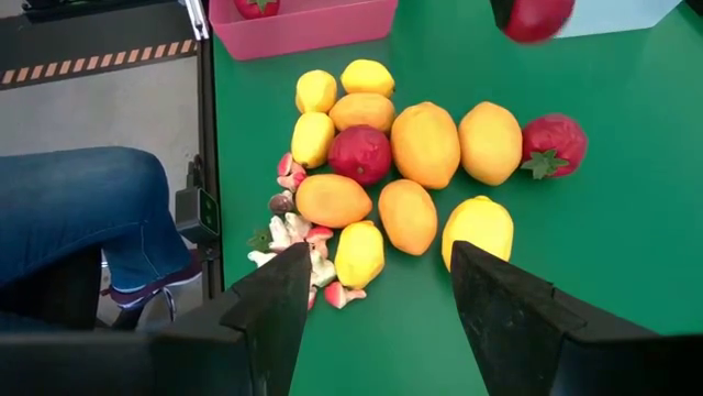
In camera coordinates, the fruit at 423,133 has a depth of 380 millimetres.
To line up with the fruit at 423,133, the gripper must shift right.
